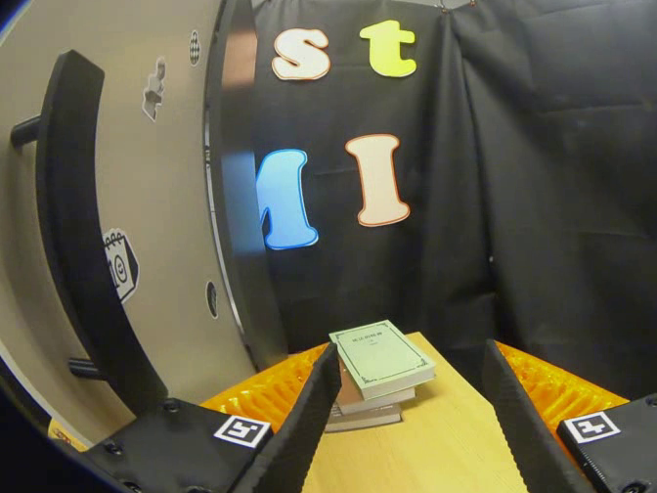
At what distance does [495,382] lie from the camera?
0.112 m

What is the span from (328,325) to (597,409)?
91.6 centimetres

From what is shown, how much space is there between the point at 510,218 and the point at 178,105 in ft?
2.798

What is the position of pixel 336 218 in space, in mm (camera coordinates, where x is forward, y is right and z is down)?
(914, 24, -92)

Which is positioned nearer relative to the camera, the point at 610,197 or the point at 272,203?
the point at 610,197

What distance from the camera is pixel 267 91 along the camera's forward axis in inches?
32.54

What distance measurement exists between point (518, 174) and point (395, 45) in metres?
0.676

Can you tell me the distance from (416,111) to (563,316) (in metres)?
0.856

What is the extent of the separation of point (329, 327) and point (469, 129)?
84.2cm

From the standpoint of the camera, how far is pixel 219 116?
1.117 ft

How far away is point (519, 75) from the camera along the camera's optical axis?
2.086ft

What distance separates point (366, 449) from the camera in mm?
474

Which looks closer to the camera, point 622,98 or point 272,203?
point 622,98

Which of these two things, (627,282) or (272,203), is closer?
(627,282)

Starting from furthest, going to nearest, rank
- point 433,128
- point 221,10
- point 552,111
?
point 433,128 > point 552,111 > point 221,10

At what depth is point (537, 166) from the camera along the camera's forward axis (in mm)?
666

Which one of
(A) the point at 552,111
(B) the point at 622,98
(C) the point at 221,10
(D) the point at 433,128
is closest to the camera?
(C) the point at 221,10

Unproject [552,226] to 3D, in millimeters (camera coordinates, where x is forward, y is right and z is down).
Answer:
(652, 573, -49)

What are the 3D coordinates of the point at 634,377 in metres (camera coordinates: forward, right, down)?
(0.439, 0.730, 0.427)

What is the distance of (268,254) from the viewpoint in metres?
0.877

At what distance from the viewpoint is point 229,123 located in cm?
39.4

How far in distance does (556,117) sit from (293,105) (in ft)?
2.459

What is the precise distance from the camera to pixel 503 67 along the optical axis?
67.9 centimetres
